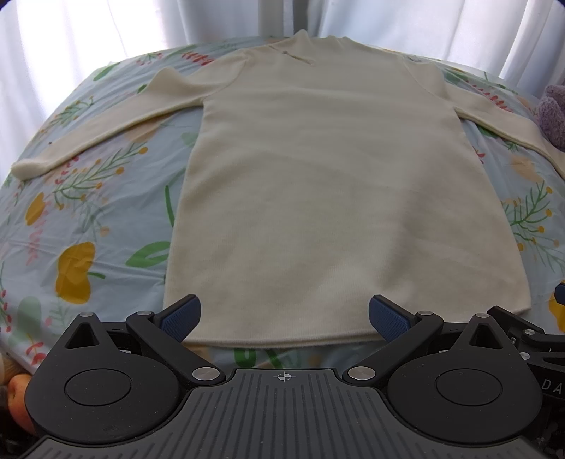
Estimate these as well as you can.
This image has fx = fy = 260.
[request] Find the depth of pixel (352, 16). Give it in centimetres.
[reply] 44.4
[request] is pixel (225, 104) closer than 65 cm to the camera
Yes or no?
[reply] Yes
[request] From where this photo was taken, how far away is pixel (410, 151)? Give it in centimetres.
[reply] 28.4
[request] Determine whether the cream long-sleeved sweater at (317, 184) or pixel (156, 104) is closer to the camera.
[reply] cream long-sleeved sweater at (317, 184)
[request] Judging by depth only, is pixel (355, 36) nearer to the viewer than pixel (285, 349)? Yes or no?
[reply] No
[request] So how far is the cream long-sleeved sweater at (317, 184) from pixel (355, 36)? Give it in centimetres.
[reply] 50.9
